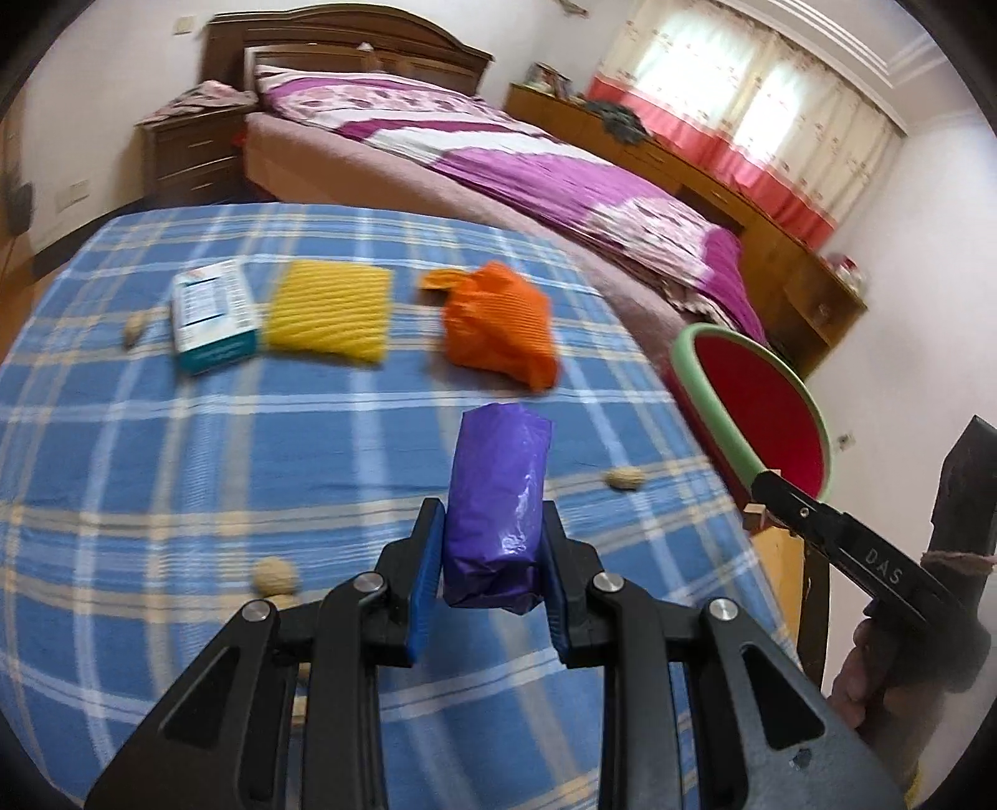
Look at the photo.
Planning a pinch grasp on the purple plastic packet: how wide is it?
1.1in

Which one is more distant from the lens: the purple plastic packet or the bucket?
the bucket

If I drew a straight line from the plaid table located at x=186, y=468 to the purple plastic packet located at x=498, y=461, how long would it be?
5.8in

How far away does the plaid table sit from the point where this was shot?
5.4in

